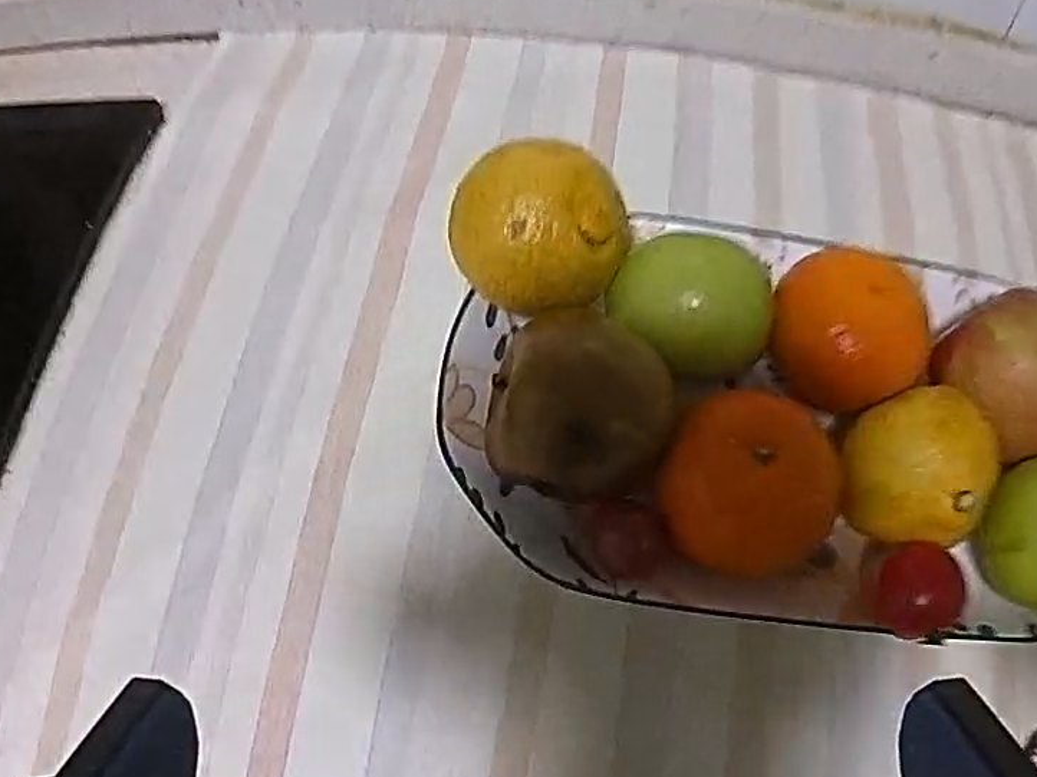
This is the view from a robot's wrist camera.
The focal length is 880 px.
Compared to the brown pear at 580,404, is the small orange at 749,481 more to the left or to the right in this photo?
Answer:
Right.
is a 2.5 cm opening between the fingers wide enough for the small orange at 749,481? True or false?
Answer:
False.
Is the brown pear at 580,404 narrower than a width of 10 cm? True or false?
Answer:
True.
